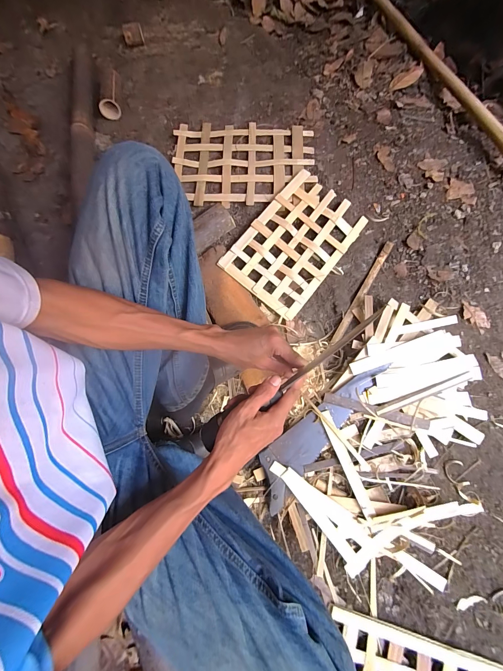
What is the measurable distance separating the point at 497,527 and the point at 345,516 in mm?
312

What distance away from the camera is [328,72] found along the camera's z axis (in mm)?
910

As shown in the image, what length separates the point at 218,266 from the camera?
70.8cm

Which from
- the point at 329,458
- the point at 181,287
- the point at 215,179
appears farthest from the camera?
the point at 215,179

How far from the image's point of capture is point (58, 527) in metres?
0.265

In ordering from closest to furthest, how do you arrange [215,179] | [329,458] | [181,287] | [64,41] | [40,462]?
1. [40,462]
2. [181,287]
3. [329,458]
4. [215,179]
5. [64,41]

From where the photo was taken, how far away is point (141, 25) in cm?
90.3

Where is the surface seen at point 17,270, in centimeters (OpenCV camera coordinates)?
(-25.0, -6.9, 30.6)

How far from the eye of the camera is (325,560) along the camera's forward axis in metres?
0.580

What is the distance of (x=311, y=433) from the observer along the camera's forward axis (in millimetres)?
623

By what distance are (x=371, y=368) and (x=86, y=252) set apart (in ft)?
1.917

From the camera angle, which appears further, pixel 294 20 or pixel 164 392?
pixel 294 20

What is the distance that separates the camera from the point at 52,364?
318 millimetres

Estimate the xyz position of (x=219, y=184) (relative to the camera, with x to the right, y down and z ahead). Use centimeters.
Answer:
(-9.0, -41.8, 79.4)

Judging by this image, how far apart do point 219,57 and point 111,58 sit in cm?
33.6

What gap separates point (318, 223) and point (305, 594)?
2.404ft

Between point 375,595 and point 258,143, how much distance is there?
43.64 inches

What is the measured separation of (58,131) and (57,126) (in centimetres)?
1.9

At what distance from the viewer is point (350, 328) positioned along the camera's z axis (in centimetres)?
70.8

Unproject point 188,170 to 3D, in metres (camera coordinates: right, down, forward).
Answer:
(-0.177, -0.465, 0.807)

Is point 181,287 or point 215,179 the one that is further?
point 215,179

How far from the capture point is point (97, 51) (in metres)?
0.896

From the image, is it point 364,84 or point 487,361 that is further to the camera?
point 364,84
